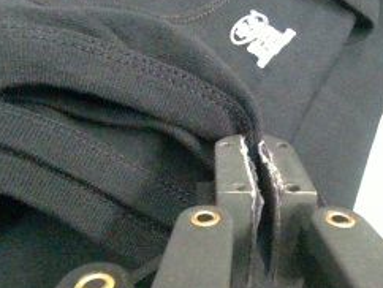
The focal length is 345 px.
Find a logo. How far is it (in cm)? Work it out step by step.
Pixel: (263, 34)
Endpoints: (243, 17), (279, 51)
Size in pixels = sqrt((279 - 243)^2 + (51 - 17)^2) = 50 px
Physical size: about 2.4 cm
Distance = focal length * physical size / size in pixels = 345 * 2.4 / 50 = 16.6 cm
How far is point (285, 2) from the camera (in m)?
0.18
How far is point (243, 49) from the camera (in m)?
0.16
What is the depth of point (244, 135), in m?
0.11
